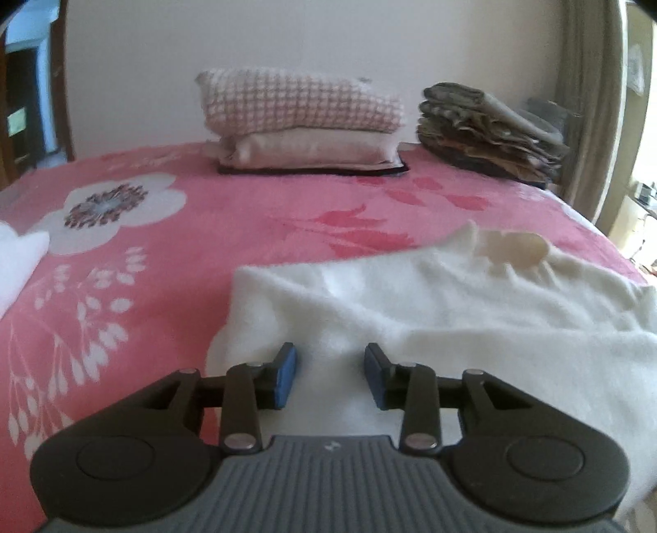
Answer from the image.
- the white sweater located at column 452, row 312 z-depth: 20.2 cm
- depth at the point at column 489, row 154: 47.5 cm
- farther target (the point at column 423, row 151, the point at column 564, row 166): The point at column 564, row 166
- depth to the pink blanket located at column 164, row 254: 24.3 cm
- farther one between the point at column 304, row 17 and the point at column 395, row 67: The point at column 395, row 67
